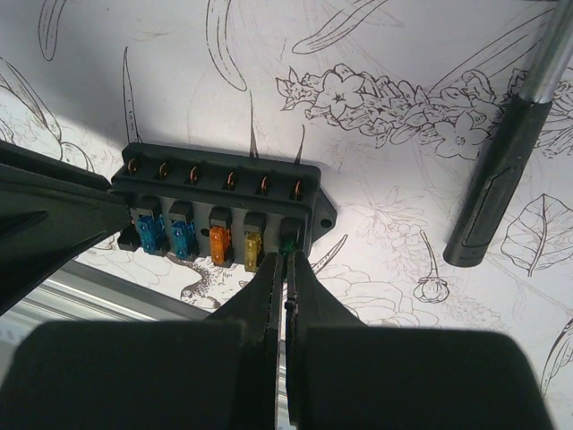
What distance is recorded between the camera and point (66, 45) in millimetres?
146

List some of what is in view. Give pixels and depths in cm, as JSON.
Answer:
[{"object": "fuse box", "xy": [224, 193], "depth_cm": 15.2}]

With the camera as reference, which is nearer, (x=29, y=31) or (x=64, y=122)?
(x=29, y=31)

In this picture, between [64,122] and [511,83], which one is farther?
[64,122]

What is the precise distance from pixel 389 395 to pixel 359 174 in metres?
0.14

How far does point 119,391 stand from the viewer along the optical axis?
0.03m

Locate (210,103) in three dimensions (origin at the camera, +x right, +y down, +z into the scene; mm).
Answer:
(-34, -49, 151)

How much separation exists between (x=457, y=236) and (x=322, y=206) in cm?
6.3

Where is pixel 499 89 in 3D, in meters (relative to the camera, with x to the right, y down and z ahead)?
(0.077, -0.047, 0.128)

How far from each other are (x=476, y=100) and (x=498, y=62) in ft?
0.05

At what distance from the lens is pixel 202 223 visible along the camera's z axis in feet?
0.51

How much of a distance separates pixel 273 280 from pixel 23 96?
0.15 meters

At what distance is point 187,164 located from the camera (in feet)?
0.53

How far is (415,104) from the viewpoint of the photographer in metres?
0.14

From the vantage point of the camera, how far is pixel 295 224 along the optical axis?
14.6cm

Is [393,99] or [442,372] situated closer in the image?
[442,372]

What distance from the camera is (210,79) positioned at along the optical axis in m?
0.14

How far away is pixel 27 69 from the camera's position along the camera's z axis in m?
0.16
